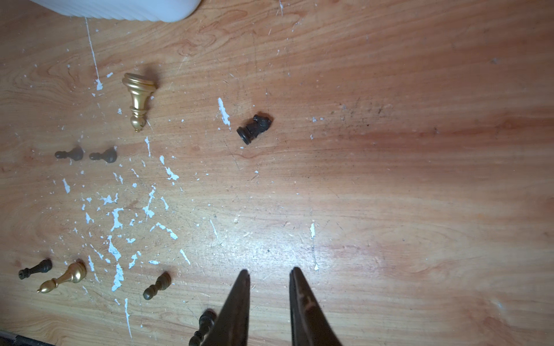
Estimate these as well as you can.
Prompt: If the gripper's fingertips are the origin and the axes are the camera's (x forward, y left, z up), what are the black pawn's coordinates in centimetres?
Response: (11.3, 7.2, -10.6)

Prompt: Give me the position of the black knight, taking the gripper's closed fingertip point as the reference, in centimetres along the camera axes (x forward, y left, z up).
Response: (8.7, 1.5, 8.6)

